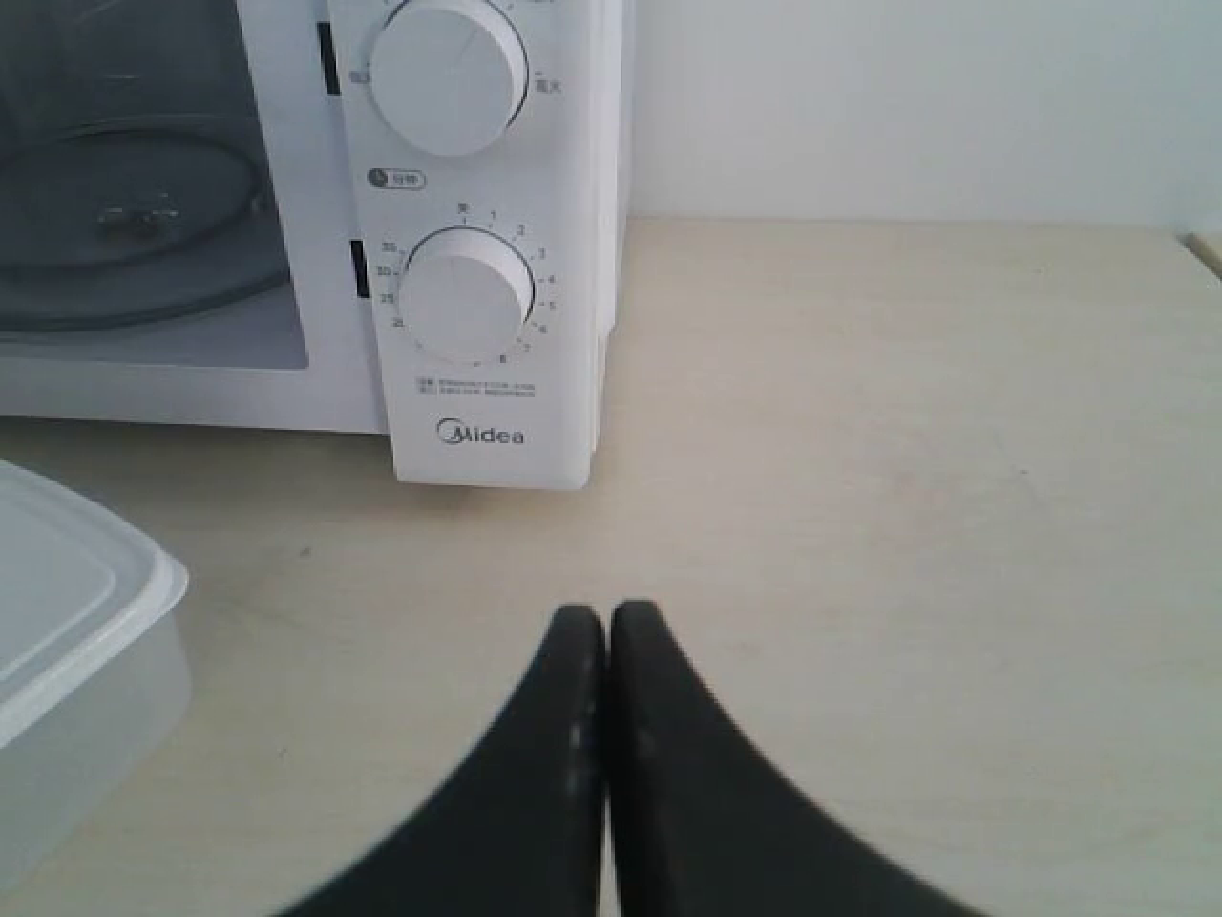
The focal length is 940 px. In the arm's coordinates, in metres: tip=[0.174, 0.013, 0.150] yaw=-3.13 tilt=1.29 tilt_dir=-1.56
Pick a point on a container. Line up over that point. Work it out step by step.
Container: pixel (67, 640)
Spot straight below the gripper: below the image
Offset right in the image ≈ -0.150 m
Offset up in the image ≈ 0.103 m
Image right, in the arm's axes = (cos(yaw), sin(yaw)) = (cos(-3.13), sin(-3.13)) = (-1.000, -0.012)
Image up, in the arm's axes = (-sin(yaw), cos(yaw)) = (0.012, -1.000)
Move = offset right * image right + offset up * image up = -0.150 * (-1.000, -0.012) + 0.103 * (0.012, -1.000) = (0.151, -0.101) m
Goal = tip + move = (0.174, 0.013) + (0.151, -0.101) = (0.325, -0.088) m
Distance to move = sqrt(0.151^2 + (-0.101)^2) = 0.182 m
Already lined up (within 0.02 m)? 0.182 >= 0.02, so no
